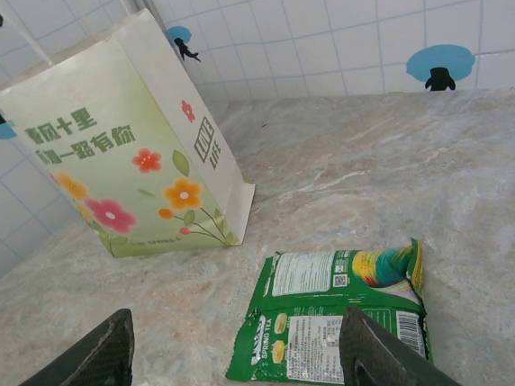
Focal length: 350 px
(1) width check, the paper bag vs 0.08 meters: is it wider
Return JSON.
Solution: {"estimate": true}
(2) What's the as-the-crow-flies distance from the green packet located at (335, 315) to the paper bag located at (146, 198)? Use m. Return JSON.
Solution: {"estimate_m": 0.226}
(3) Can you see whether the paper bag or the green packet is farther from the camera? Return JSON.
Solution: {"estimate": "paper bag"}
